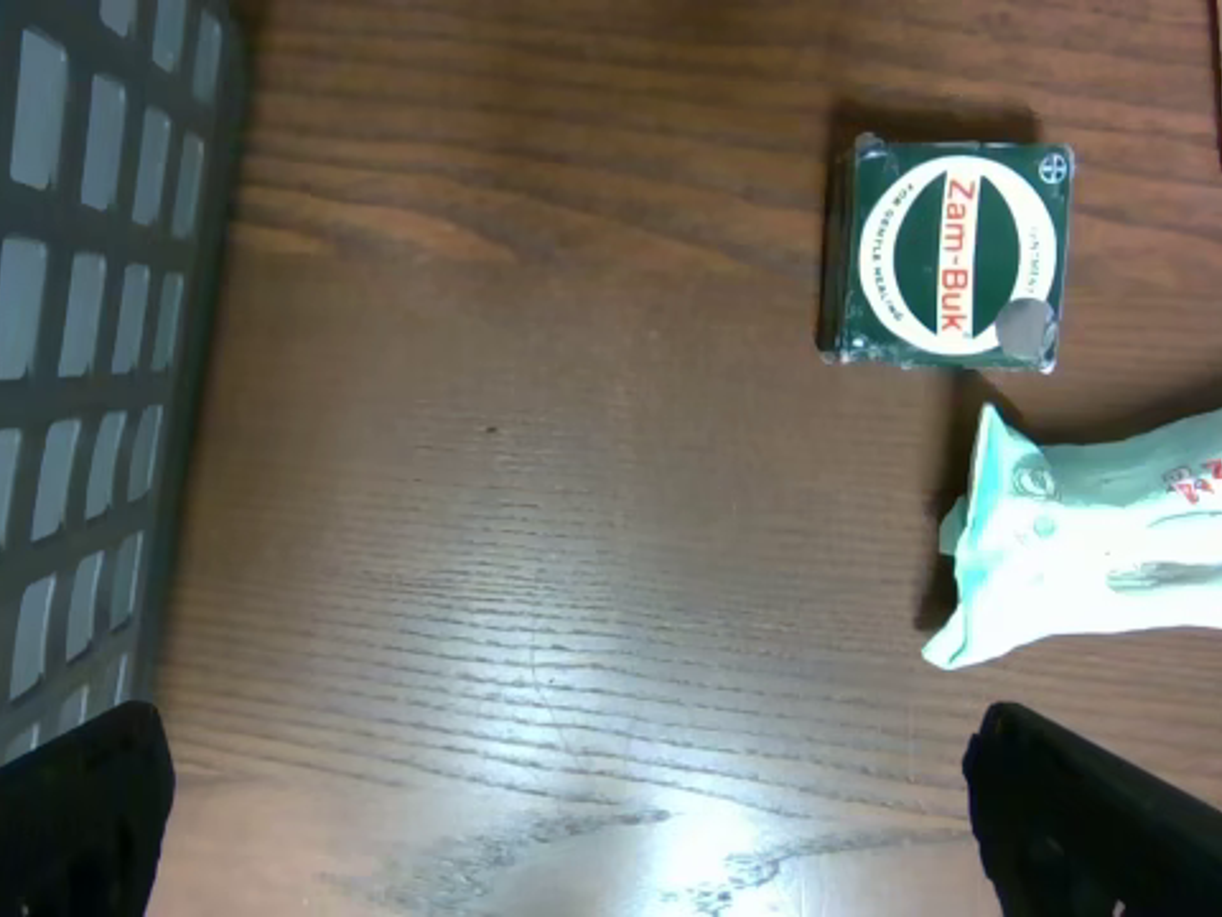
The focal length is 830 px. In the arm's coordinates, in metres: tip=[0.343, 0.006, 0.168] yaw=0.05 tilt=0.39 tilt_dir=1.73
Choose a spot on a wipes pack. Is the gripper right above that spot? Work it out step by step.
Wipes pack: at (1179, 526)
Where the gripper would land: (580, 525)
Error right in the image ≈ 0.165 m
Error up in the image ≈ 0.008 m
Image right, in the arm's axes = (cos(yaw), sin(yaw)) = (cos(0.05), sin(0.05)) = (0.999, 0.050)
Image up, in the arm's axes = (-sin(yaw), cos(yaw)) = (-0.050, 0.999)
Move = error right × image right + error up × image up = 0.165 × (0.999, 0.050) + 0.008 × (-0.050, 0.999) = (0.164, 0.016) m
Target = tip + move = (0.343, 0.006) + (0.164, 0.016) = (0.507, 0.022) m
Length of the move = √(0.164² + 0.016²) = 0.165 m
Lined up (within 0.02 m)? 0.165 ≥ 0.02, so no
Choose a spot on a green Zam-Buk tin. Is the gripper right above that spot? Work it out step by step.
Green Zam-Buk tin: at (948, 233)
Where the gripper would land: (580, 525)
Error right in the image ≈ 0.103 m
Error up in the image ≈ 0.088 m
Image right, in the arm's axes = (cos(yaw), sin(yaw)) = (cos(0.05), sin(0.05)) = (0.999, 0.050)
Image up, in the arm's axes = (-sin(yaw), cos(yaw)) = (-0.050, 0.999)
Move = error right × image right + error up × image up = 0.103 × (0.999, 0.050) + 0.088 × (-0.050, 0.999) = (0.098, 0.093) m
Target = tip + move = (0.343, 0.006) + (0.098, 0.093) = (0.441, 0.099) m
Length of the move = √(0.098² + 0.093²) = 0.135 m
Lined up (within 0.02 m)? 0.135 ≥ 0.02, so no
